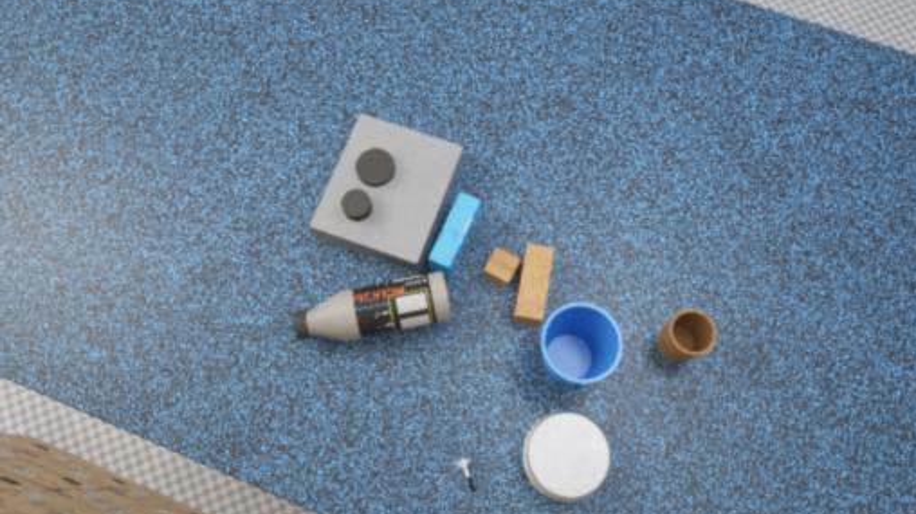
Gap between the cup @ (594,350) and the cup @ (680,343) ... 58 mm
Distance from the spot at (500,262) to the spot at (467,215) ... 61 mm
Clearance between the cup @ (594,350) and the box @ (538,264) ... 13 mm
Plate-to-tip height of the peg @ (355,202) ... 17 mm
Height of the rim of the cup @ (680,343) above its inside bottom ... 54 mm
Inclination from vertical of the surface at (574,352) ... 90 deg
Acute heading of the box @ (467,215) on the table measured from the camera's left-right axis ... 66 deg
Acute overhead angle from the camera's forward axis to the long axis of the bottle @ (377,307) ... 79 deg
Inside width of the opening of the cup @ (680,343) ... 40 mm
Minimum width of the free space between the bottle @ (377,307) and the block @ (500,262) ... 44 mm
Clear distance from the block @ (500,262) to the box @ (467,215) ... 33 mm
